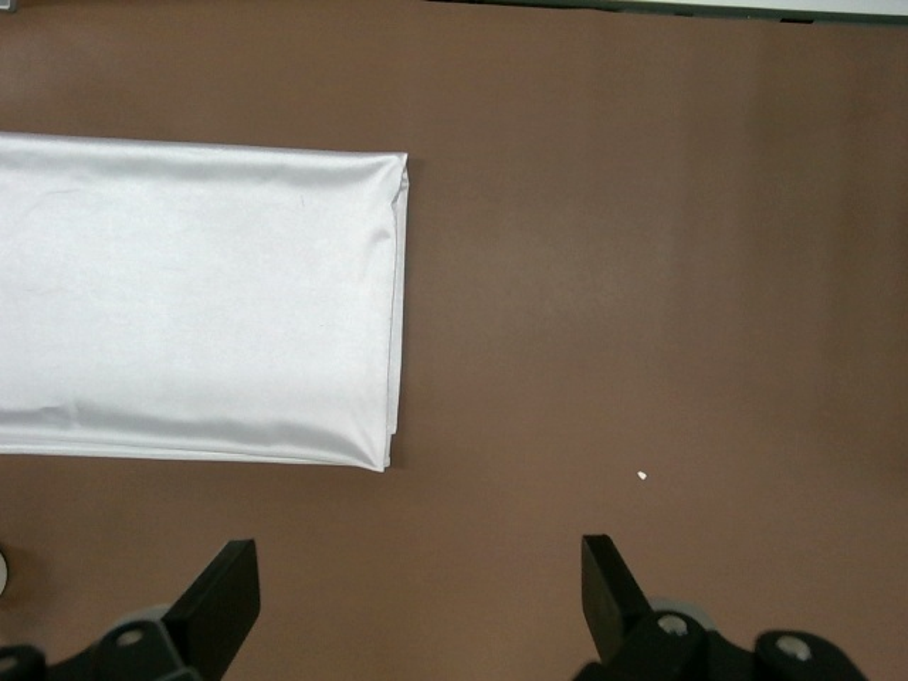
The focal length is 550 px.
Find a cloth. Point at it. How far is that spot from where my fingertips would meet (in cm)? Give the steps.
Where the fingertips would meet: pixel (421, 542), depth: about 16.4 cm
Cloth: pixel (203, 294), depth: about 60.4 cm
Forward = object depth - fingertip depth = 60.4 - 16.4 = 44.0 cm
Right of the fingertips: about -27.0 cm
Down from the fingertips: about -11.3 cm
Straight-line distance = sqrt(forward^2 + right^2 + down^2) = sqrt(44.0^2 + (-27.0)^2 + (-11.3)^2) = 52.8 cm
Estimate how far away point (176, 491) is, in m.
0.612
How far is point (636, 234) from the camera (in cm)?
61.2
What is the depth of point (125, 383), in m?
0.603
